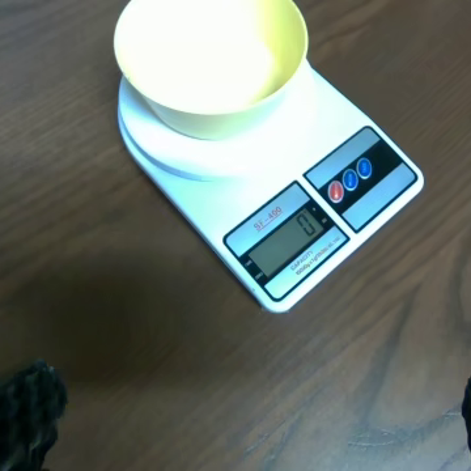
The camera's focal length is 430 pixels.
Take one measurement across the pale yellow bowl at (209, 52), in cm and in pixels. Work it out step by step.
Actual size ~ 10.7 cm
Edges: (121, 69), (298, 69)
Size in pixels = 298 - 121 = 177 px
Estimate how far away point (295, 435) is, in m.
0.25
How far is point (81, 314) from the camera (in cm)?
27.5
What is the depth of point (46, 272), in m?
0.28
